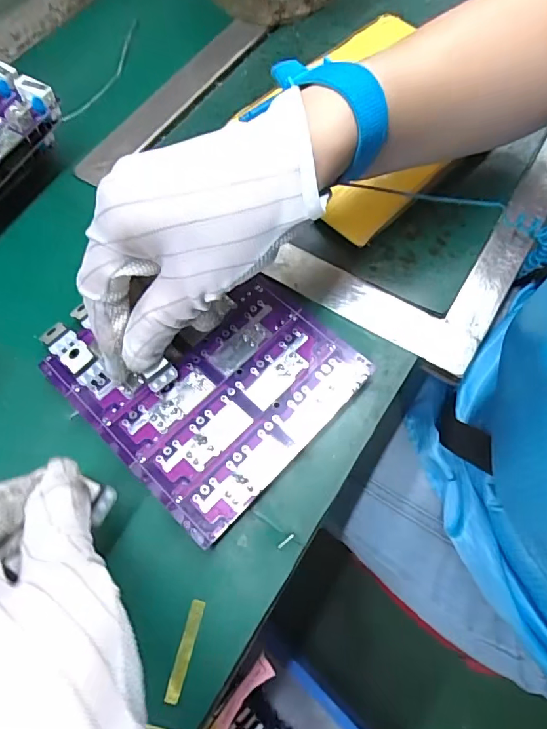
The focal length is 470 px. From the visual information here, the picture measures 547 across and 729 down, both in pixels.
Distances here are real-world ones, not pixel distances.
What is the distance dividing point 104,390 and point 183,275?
0.091 meters

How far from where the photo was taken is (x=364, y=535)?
39.6 cm

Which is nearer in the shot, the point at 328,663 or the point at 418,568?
the point at 418,568

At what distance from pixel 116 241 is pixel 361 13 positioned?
371 mm

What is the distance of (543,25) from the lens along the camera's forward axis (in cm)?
23.6

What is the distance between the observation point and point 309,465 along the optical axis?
0.799 feet

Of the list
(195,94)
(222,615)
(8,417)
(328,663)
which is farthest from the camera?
(328,663)

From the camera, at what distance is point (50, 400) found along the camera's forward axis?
26.6 centimetres

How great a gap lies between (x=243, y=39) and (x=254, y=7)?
2.4 centimetres

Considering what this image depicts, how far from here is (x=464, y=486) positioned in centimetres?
36.2

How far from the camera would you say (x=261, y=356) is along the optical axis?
0.257 meters

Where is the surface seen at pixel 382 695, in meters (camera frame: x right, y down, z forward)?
(0.186, 0.568, 0.799)

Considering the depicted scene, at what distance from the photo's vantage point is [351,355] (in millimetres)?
256

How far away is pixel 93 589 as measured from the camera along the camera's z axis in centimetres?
14.8

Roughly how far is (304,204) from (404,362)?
11.8cm

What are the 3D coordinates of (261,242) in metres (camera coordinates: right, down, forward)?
(-0.005, -0.051, 0.195)

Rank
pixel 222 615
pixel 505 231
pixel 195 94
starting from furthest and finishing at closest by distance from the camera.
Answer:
1. pixel 195 94
2. pixel 505 231
3. pixel 222 615

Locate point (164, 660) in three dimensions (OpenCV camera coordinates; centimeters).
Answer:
(-4.9, 13.4, 21.0)

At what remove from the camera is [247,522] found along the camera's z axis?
0.759ft

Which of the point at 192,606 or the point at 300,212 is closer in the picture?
the point at 300,212

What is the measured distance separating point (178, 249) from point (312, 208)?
57 millimetres

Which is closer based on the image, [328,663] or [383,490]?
[383,490]

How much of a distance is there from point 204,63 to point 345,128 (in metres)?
0.251
